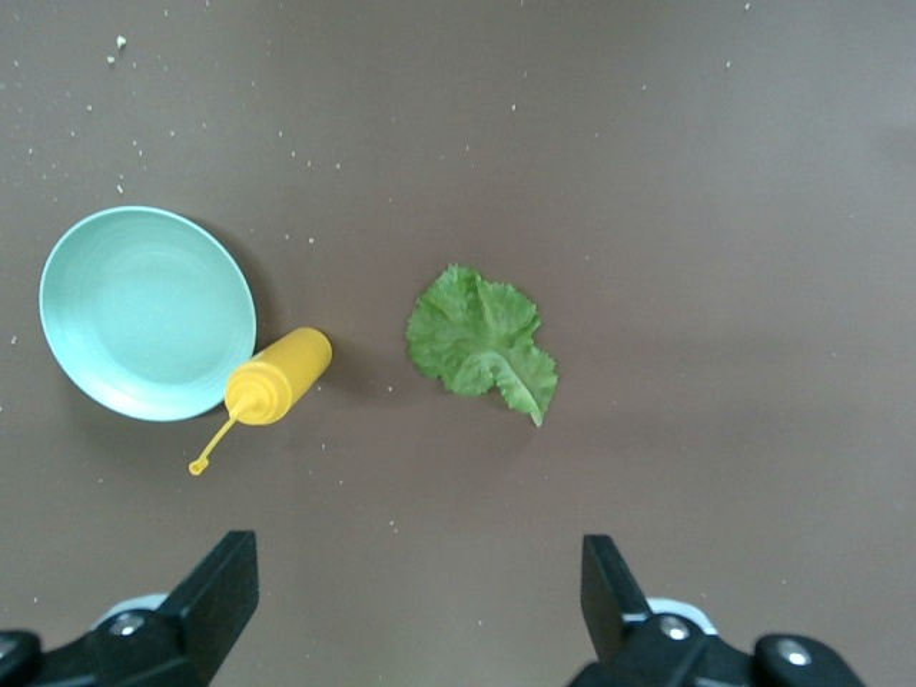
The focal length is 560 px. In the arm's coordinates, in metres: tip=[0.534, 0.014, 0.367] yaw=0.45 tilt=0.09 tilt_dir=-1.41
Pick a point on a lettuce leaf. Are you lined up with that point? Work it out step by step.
Lettuce leaf: at (473, 325)
Where the gripper would land: (456, 332)
Gap right in the picture ≈ 0.016 m
Gap up in the picture ≈ 0.007 m
Picture right, in the arm's axes = (cos(yaw), sin(yaw)) = (cos(0.45), sin(0.45)) = (0.900, 0.435)
Picture up, in the arm's axes = (-sin(yaw), cos(yaw)) = (-0.435, 0.900)
Move = gap right × picture right + gap up × picture up = 0.016 × (0.900, 0.435) + 0.007 × (-0.435, 0.900) = (0.011, 0.013) m
Target = tip + move = (0.534, 0.014) + (0.011, 0.013) = (0.545, 0.027) m
Distance to move = √(0.011² + 0.013²) = 0.017 m
Lined up (within 0.02 m)? 0.017 < 0.02, so yes
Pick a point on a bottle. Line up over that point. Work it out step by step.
Bottle: at (265, 387)
Where the gripper would land: (456, 332)
Gap right in the picture ≈ -0.129 m
Gap up in the picture ≈ -0.012 m
Picture right, in the arm's axes = (cos(yaw), sin(yaw)) = (cos(0.45), sin(0.45)) = (0.900, 0.435)
Picture up, in the arm's axes = (-sin(yaw), cos(yaw)) = (-0.435, 0.900)
Move = gap right × picture right + gap up × picture up = -0.129 × (0.900, 0.435) + (-0.012) × (-0.435, 0.900) = (-0.111, -0.067) m
Target = tip + move = (0.534, 0.014) + (-0.111, -0.067) = (0.423, -0.053) m
Distance to move = √((-0.111)² + (-0.067)²) = 0.130 m
Lined up already (within 0.02 m)? 0.130 ≥ 0.02, so no
